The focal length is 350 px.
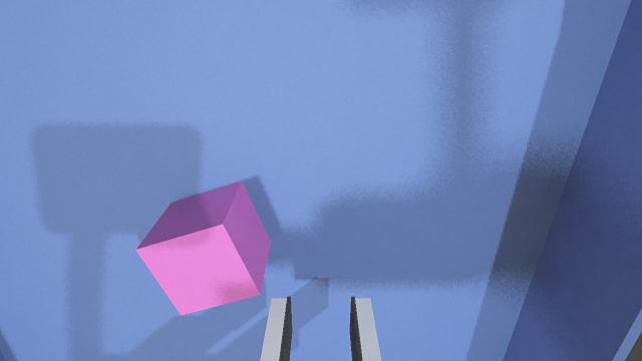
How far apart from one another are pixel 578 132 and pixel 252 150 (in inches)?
5.31

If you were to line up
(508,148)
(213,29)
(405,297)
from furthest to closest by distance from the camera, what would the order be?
(405,297) → (508,148) → (213,29)

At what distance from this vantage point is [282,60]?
0.13m

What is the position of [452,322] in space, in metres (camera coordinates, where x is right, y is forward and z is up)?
(0.072, 0.191, -0.078)

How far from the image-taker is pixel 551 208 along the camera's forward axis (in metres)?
0.16

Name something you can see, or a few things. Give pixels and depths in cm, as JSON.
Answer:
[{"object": "cube", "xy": [208, 249], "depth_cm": 12.6}, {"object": "bin", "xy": [340, 166], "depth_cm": 15.0}]

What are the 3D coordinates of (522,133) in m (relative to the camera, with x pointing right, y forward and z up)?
(0.083, 0.144, 0.019)

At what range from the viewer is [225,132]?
14.2 centimetres

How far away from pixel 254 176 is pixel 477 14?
0.347ft

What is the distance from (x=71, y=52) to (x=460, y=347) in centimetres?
23.4

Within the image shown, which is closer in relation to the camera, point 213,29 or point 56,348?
point 213,29

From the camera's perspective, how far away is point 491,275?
0.18 metres

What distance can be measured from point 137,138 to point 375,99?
0.10 meters

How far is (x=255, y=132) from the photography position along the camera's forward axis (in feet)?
0.47

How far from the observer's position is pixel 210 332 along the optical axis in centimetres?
19.3

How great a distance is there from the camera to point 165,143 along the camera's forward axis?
14.4 centimetres

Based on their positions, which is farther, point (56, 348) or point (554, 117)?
point (56, 348)

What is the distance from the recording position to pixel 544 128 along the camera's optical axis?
14.3 cm
